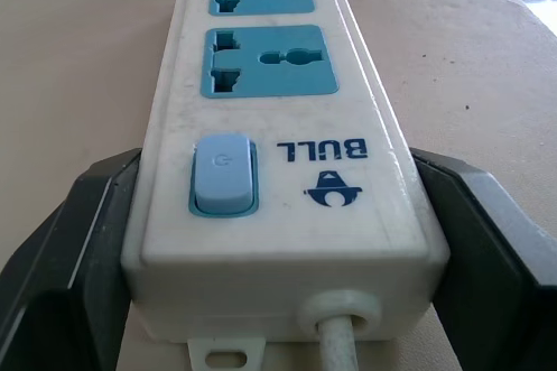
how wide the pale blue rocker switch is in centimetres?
1.2 cm.
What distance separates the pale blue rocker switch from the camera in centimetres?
8.3 cm.
